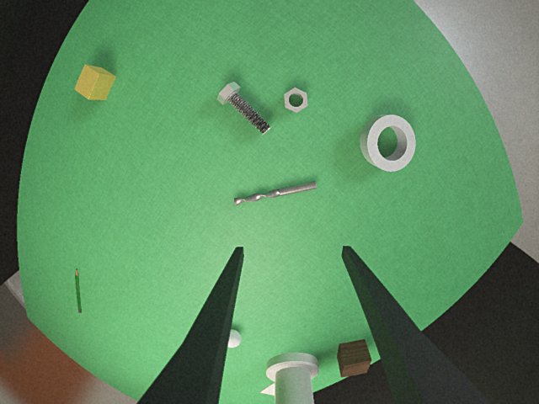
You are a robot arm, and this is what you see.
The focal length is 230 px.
1. gripper axis vs the nut: inside 5 cm?
No
2. If I'm the end effector, what's the offset to the pencil from my fingertips, in centimetres? Use signs: + is left and up and forward.
(35.2, -18.3, 11.2)
3. Do you need to move left to be aligned with the cube at (353, 358)?
No
4. What's the sideways correction so the jaws line up with the block at (94, 82), in centimetres? Positive means left.
18.3
5. Which way should the end effector shift to line up with pixel (303, 235), left or right?
right
6. quick check: the bolt left or right of the tool tip
left
